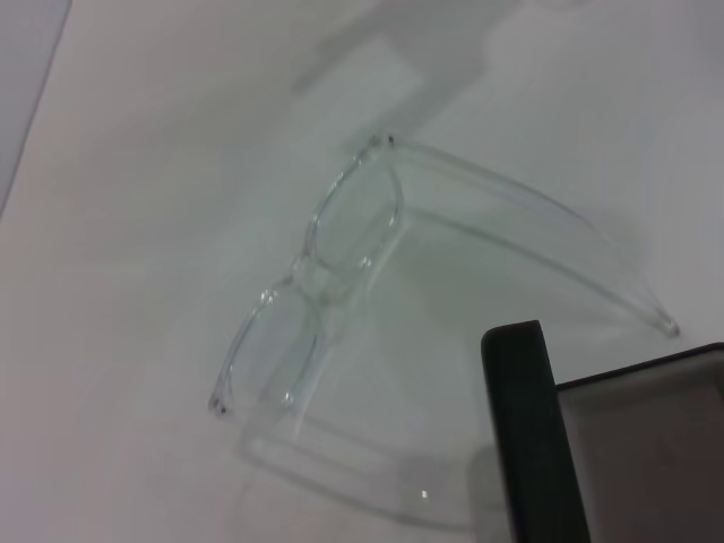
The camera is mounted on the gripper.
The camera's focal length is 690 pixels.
1. How far apart are the point at (644, 188) and the point at (234, 526) in real space, point to point?
A) 0.12 m B) 0.23 m
B
2. How far does the point at (155, 514) lie from the point of view of this shot?
A) 0.11 m B) 0.19 m C) 0.06 m D) 0.33 m
D
3. the depth at the point at (372, 515)?
A) 0.09 m B) 0.29 m C) 0.05 m D) 0.16 m
B
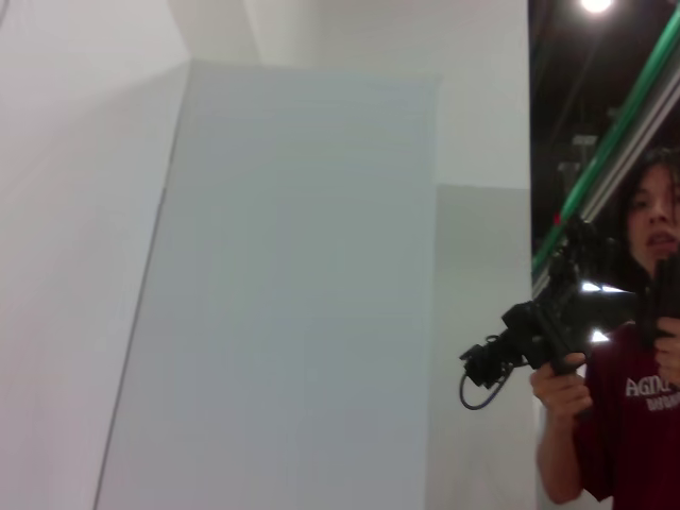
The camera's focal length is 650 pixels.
4. How far apart are the person at (627, 404) and the point at (625, 431) in real space, point to point?
A) 0.05 m B) 0.03 m
A
5. How far does the point at (115, 257) lie from the point of view of this shot?
A) 0.78 m B) 1.54 m C) 0.40 m
A
6. the depth at the point at (163, 107)?
A) 1.43 m B) 0.91 m
B
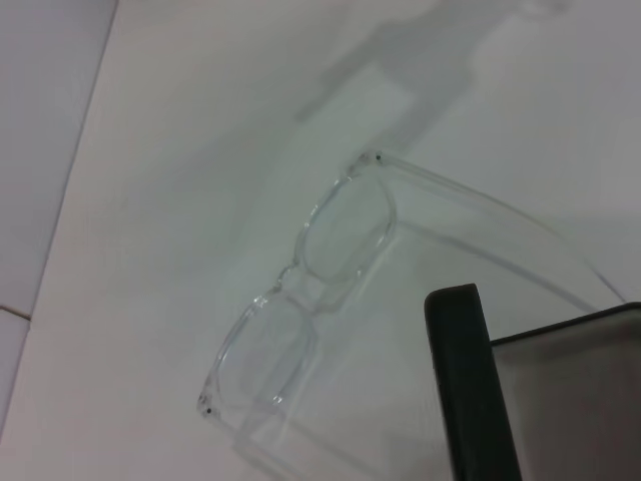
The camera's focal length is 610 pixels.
7. How far apart are the point at (103, 250) and the point at (519, 396) in real space, point to point?
A) 0.32 m B) 0.65 m
A
8. How far does the point at (519, 396) lie from the point of view of this shot?
A) 0.16 m B) 0.25 m
B
9. the depth at the point at (230, 152)?
A) 0.26 m B) 0.42 m
B
